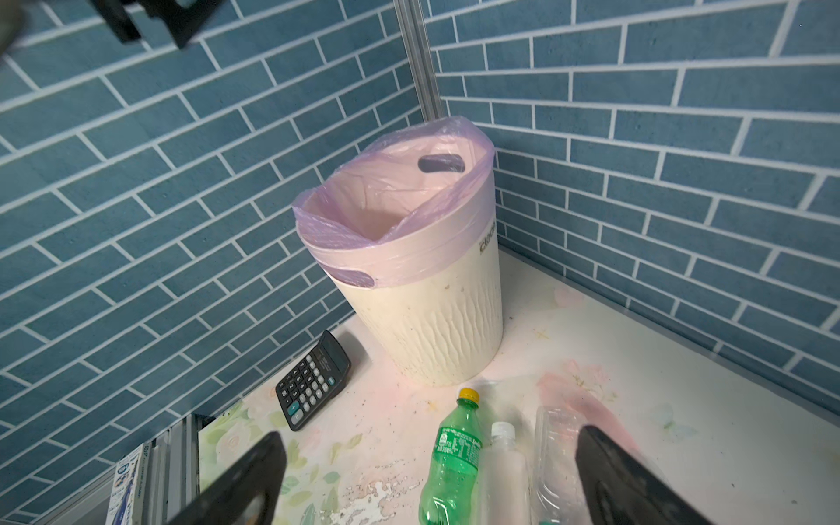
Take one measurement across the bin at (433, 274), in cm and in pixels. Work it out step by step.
Physical span ≈ 36.3 cm
Edges: (366, 149), (500, 337)
Apparent span = √((500 − 366)² + (337 − 149)²) = 231 px
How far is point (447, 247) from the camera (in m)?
0.32
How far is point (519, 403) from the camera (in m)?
0.45
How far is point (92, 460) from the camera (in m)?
0.54
